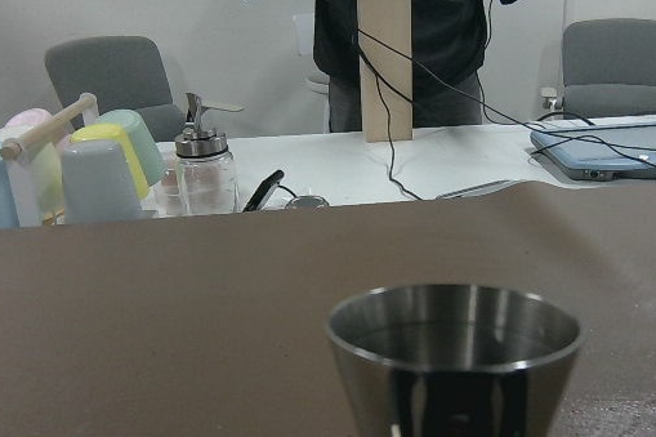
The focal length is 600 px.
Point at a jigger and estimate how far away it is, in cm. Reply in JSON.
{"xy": [490, 391], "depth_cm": 16.0}
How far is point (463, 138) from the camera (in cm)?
123.1
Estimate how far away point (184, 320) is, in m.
0.407
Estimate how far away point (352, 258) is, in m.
0.492
